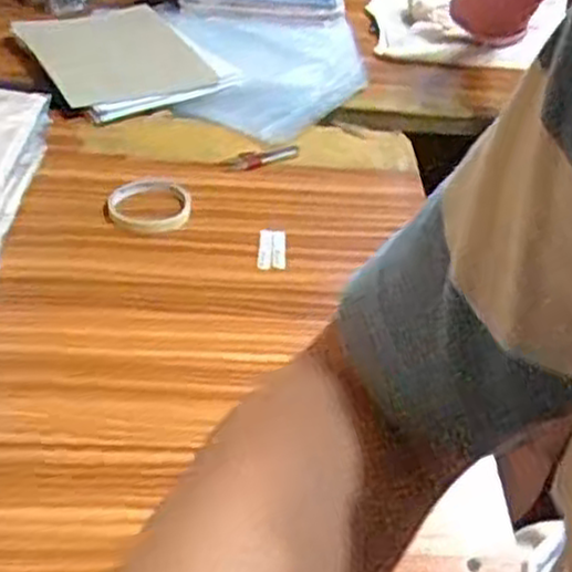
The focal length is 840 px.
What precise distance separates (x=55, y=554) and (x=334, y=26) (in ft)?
3.05

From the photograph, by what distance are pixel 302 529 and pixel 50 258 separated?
0.57 meters

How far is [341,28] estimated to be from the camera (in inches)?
50.28

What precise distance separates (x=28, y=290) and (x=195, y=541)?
1.695ft

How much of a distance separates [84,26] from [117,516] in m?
0.81

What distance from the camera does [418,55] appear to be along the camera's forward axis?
1238mm

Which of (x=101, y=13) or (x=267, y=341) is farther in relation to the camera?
(x=101, y=13)

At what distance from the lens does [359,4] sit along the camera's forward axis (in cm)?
137.0

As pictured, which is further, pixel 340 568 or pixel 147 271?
pixel 147 271

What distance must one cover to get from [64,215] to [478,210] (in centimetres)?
64.4

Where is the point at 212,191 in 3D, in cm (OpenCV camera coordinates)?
(-8.0, -10.3, 91.7)

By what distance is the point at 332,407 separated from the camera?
0.34 metres

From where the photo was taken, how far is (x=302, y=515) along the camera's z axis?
0.32 meters

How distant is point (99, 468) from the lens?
2.108 ft

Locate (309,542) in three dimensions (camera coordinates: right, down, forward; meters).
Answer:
(0.009, 0.094, 0.316)

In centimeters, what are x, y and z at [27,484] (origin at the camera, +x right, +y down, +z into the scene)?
(-18.8, 14.3, 62.5)

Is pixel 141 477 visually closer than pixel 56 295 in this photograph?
Yes

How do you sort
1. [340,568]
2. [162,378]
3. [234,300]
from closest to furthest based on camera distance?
1. [340,568]
2. [162,378]
3. [234,300]

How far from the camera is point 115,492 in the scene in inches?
24.62

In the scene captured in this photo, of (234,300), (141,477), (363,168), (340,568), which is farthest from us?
(363,168)

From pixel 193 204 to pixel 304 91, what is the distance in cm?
28.4

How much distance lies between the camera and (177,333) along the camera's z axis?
0.76 m

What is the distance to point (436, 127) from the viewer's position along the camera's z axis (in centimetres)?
110.6
